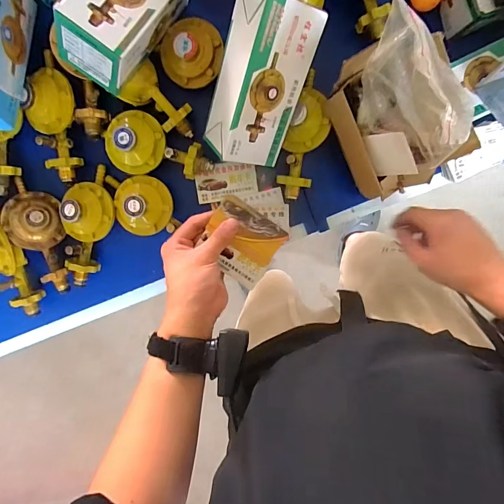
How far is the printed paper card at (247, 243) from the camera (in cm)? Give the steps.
Opposite edges: (209, 219), (270, 264)
Physical size ≈ 8.9 cm
Apparent size = √((270 - 209)² + (264 - 219)²) = 76 px
Focal length ≈ 360 px
Depth = focal length · physical size / apparent size = 360 · 8.9 / 76 = 42.2 cm
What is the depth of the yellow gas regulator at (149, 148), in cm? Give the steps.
Opposite edges: (113, 118), (204, 171)
Physical size ≈ 14.4 cm
Apparent size = √((204 - 113)² + (171 - 118)²) = 105 px
Depth = focal length · physical size / apparent size = 360 · 14.4 / 105 = 49.4 cm
